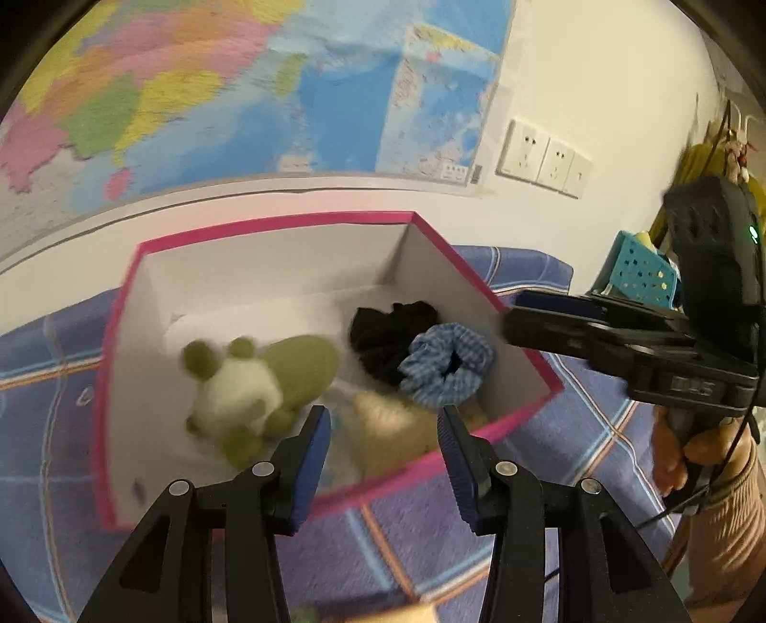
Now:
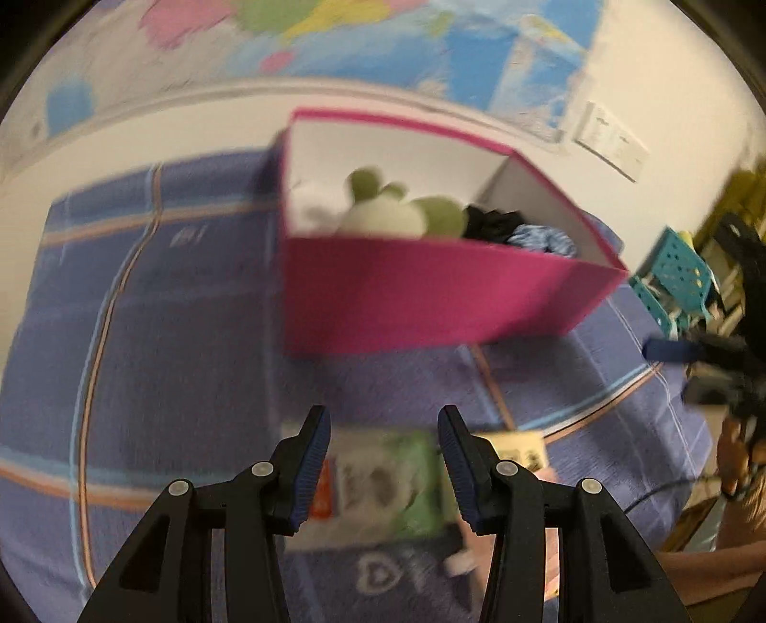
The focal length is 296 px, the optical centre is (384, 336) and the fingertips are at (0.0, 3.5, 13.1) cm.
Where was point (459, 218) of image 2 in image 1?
[331, 353]
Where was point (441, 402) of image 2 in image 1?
[325, 579]
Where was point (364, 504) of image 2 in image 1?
out of view
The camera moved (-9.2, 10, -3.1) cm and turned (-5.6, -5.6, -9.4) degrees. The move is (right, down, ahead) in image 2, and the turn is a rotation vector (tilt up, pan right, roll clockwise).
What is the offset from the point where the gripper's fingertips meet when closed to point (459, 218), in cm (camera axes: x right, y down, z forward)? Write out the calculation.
Match in image 1: (331, 353)
Lens distortion: too large to triangulate
Depth by eye ~ 25.5 cm
Right of the camera ~ 7.0 cm
Down from the camera ~ -11.1 cm
Offset = (right, down, depth) - fingertips = (7.0, -11.1, 25.5) - (0.0, 3.5, 13.1) = (7.0, -14.6, 12.4) cm
Is that point where the fingertips would close? no
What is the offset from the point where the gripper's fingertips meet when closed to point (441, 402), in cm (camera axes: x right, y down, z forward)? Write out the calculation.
Match in image 1: (325, 579)
Lens distortion: too large to triangulate
Depth by eye ~ 20.5 cm
Right of the camera ~ 4.1 cm
Down from the camera ~ 4.7 cm
Offset = (right, down, depth) - fingertips = (4.1, 4.7, 20.5) - (0.0, 3.5, 13.1) = (4.1, 1.2, 7.4) cm
Is that point where the fingertips would close? no
